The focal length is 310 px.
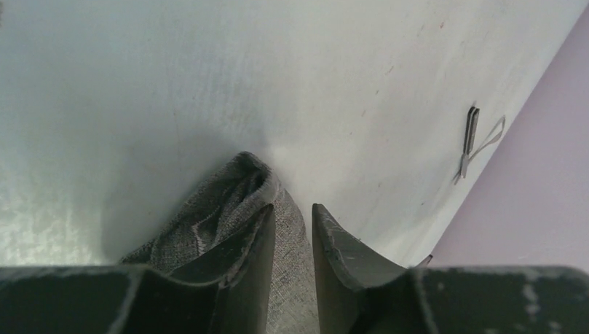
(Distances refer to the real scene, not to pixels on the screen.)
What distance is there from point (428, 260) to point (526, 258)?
22.1 centimetres

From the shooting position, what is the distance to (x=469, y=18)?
23.9 centimetres

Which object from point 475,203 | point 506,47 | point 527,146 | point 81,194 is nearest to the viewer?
point 81,194

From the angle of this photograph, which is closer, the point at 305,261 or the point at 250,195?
the point at 250,195

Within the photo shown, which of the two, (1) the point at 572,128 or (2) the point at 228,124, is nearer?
(2) the point at 228,124

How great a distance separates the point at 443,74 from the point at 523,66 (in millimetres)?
310

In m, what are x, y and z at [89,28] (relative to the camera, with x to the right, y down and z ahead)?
(-0.052, -0.035, 0.079)

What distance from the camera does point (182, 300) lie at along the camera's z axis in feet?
0.14

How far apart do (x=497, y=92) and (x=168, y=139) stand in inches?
18.30

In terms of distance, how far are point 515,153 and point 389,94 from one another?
65.6 centimetres

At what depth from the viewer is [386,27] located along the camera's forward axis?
6.65 inches

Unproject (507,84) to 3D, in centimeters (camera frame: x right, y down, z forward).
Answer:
(30.6, -11.8, 44.9)

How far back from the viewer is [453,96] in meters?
0.31

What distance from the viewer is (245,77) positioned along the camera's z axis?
121mm

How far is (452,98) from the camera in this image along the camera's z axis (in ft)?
1.01

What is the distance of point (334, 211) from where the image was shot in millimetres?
247

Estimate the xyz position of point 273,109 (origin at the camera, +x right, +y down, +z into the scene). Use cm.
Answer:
(-0.9, -2.6, 14.0)

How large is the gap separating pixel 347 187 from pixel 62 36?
0.20 m

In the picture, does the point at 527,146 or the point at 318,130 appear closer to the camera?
the point at 318,130

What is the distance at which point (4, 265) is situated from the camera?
0.304 ft

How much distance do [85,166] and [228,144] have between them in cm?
5.3

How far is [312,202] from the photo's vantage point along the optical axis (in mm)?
212

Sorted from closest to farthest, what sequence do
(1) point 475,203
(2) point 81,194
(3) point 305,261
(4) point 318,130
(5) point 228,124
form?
(2) point 81,194 < (5) point 228,124 < (4) point 318,130 < (3) point 305,261 < (1) point 475,203
